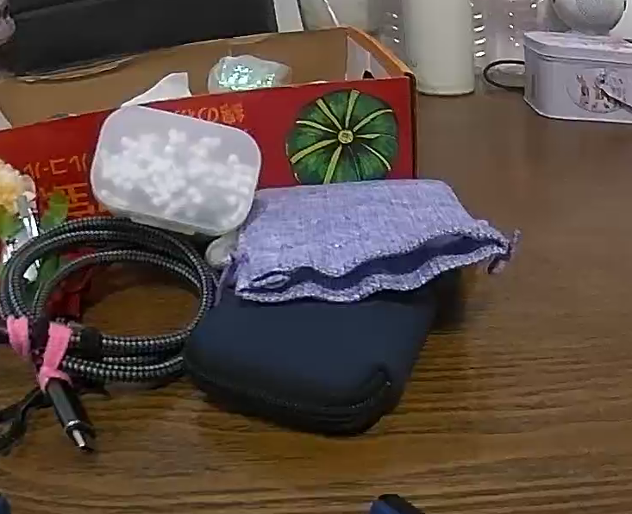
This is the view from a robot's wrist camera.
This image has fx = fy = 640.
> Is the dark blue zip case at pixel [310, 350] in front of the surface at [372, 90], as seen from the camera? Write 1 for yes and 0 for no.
1
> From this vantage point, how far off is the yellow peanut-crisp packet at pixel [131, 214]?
I don't see the yellow peanut-crisp packet anywhere in the frame.
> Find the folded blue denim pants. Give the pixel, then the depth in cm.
I can't spot any folded blue denim pants.
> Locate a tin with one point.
[588, 72]
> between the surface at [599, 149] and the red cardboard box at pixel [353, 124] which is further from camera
The surface at [599, 149]
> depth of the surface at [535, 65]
49.6cm
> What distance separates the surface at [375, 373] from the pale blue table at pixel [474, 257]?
No pale blue table in view, so I can't say.
